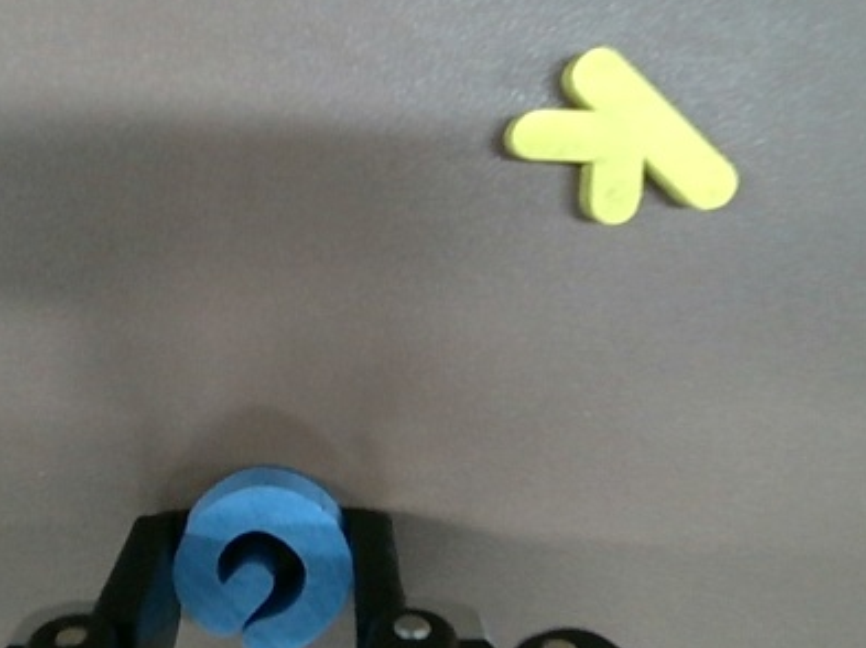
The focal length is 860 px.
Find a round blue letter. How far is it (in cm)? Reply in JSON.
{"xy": [265, 558], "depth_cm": 14.9}
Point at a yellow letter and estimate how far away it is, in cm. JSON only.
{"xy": [622, 139], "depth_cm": 13.6}
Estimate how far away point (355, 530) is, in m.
0.15
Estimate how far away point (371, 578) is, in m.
0.13
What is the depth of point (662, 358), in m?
0.15
